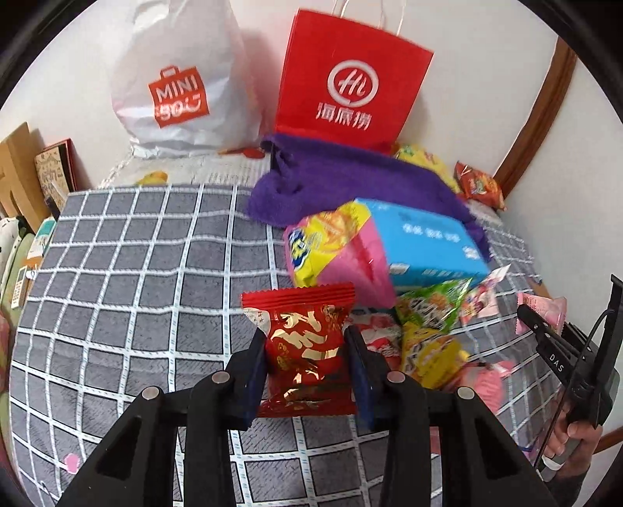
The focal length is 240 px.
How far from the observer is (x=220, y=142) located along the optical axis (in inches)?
13.26

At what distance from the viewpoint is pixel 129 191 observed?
229 mm

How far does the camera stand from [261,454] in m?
0.122

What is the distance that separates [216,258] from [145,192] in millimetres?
146

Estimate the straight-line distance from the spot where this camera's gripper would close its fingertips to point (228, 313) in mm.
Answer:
85

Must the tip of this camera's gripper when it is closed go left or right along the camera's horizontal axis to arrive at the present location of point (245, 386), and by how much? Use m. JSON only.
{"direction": "left", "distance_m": 0.021}

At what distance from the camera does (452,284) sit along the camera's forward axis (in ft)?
0.632

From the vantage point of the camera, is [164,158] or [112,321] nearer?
[112,321]

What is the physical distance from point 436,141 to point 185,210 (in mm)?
586

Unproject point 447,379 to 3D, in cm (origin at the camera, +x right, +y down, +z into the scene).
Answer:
(8.6, 6.6, 11.8)

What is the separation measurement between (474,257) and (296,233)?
19.6cm

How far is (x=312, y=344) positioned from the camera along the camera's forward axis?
0.094 meters

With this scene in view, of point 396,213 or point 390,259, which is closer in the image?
point 390,259

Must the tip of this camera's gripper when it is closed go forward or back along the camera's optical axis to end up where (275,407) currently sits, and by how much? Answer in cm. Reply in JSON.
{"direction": "back", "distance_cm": 3.6}

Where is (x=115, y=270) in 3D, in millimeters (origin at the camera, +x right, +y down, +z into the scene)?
(-188, -1, 179)

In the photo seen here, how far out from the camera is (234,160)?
343 mm

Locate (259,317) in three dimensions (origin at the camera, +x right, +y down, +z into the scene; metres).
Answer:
(-0.022, 0.021, 0.106)

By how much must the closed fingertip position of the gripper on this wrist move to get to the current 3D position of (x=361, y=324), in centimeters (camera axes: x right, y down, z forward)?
(4.5, 1.0, 6.2)

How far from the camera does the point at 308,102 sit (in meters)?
0.326

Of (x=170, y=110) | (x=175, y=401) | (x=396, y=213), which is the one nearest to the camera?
(x=175, y=401)

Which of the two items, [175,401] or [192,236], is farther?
[192,236]

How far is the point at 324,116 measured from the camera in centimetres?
34.9

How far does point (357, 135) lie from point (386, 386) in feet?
1.377

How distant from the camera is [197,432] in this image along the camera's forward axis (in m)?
0.049

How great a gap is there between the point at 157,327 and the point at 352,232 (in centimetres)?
17.3

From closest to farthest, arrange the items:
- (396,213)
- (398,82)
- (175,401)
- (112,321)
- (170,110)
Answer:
(175,401)
(112,321)
(396,213)
(170,110)
(398,82)

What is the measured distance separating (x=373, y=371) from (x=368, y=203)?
0.596 ft
